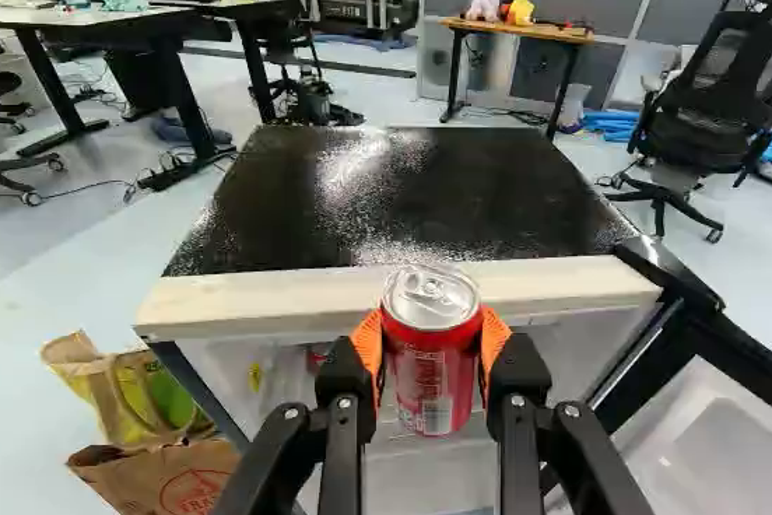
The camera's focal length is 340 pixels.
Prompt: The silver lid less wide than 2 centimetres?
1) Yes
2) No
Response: 2

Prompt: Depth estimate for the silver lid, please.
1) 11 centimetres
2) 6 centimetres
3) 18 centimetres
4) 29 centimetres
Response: 3

